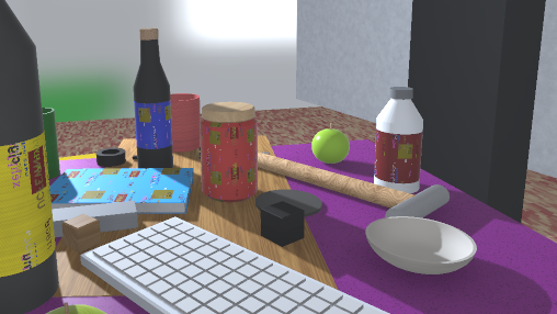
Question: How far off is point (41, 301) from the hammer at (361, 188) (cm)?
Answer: They're about 42.0 cm apart.

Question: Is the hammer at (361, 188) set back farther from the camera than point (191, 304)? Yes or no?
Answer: Yes.

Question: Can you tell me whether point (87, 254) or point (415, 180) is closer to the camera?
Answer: Point (87, 254).

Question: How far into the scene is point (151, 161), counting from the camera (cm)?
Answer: The depth is 77.3 cm.

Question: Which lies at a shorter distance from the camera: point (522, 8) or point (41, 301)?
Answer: The nearer one is point (41, 301).

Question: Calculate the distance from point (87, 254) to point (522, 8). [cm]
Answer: I'd say 223.3 cm.

